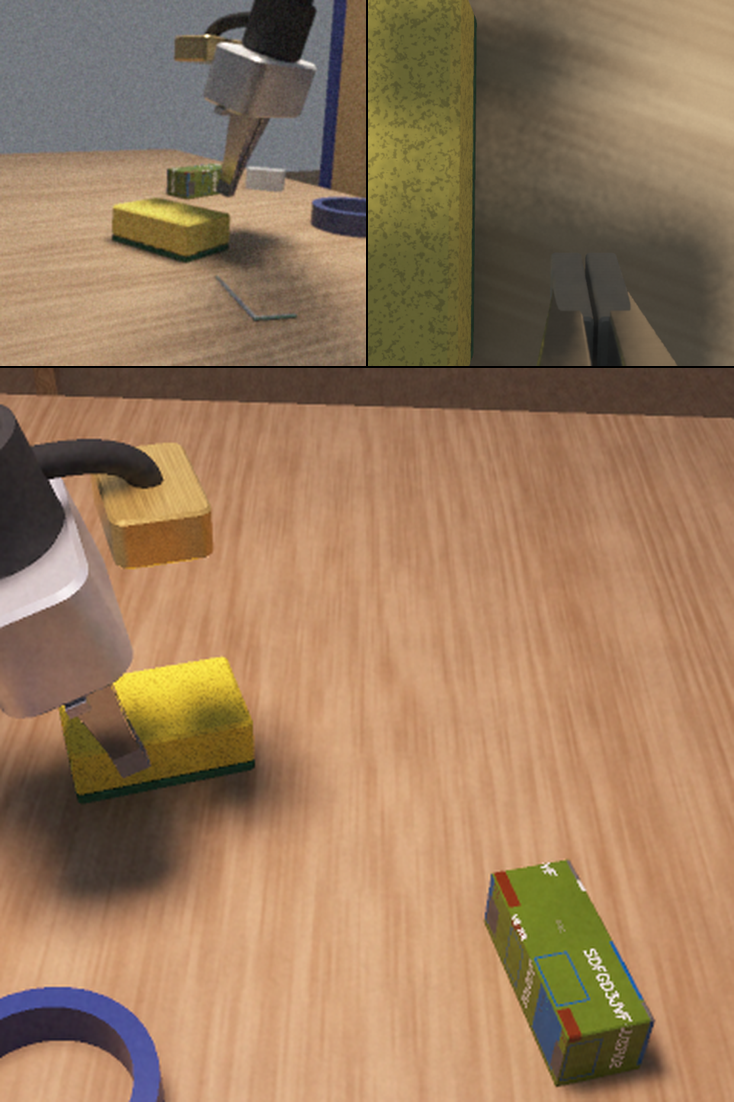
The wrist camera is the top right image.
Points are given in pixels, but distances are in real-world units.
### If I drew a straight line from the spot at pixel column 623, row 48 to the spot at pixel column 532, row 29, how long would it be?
It comes to 25 millimeters.

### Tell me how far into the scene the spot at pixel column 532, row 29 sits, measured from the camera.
Close to 167 millimeters.

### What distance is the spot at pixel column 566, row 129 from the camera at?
Maybe 167 millimeters.

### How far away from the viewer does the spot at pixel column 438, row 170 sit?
About 132 millimeters from the camera.

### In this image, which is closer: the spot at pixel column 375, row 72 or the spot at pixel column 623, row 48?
Pretty sure it's the spot at pixel column 375, row 72.

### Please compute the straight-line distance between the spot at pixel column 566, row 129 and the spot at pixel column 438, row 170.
Around 47 millimeters.

